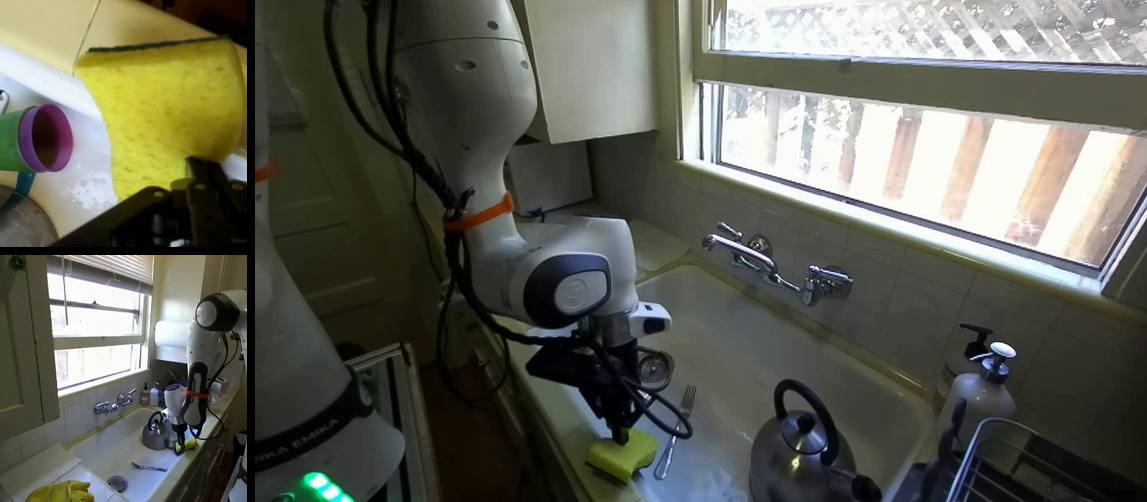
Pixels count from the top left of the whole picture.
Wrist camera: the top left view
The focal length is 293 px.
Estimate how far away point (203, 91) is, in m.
0.14
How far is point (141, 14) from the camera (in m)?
0.16
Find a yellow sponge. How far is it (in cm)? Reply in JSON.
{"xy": [161, 112], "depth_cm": 14.3}
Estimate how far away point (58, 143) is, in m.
0.36
